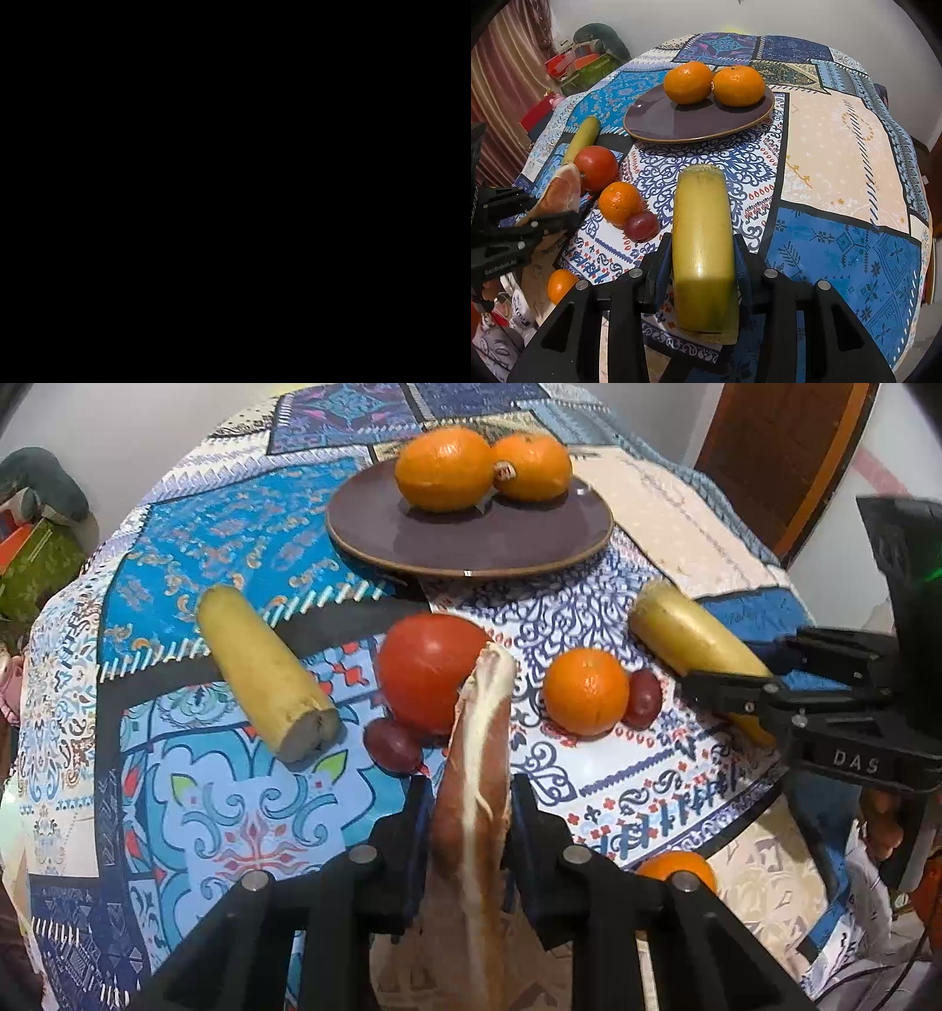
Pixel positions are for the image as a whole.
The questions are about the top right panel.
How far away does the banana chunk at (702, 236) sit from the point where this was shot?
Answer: 9.9 cm
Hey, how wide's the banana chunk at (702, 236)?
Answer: 3.5 cm
